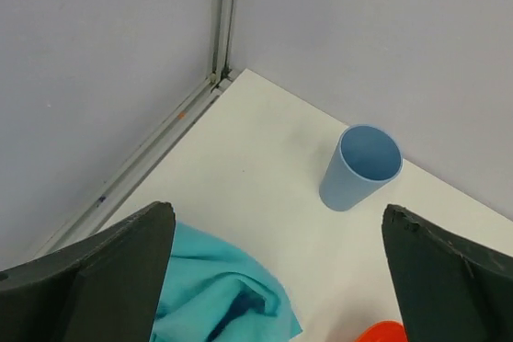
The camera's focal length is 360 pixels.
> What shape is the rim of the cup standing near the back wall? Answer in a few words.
Round
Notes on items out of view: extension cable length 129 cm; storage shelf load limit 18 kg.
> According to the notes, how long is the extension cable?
The extension cable is 129 cm long.
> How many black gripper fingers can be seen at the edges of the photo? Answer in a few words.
Two fingers
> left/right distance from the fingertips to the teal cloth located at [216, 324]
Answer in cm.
7.3 centimeters to the left
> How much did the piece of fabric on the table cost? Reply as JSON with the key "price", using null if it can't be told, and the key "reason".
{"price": null, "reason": "The photo can't show what the fabric cost."}
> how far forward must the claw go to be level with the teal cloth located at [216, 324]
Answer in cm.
4.2 centimeters
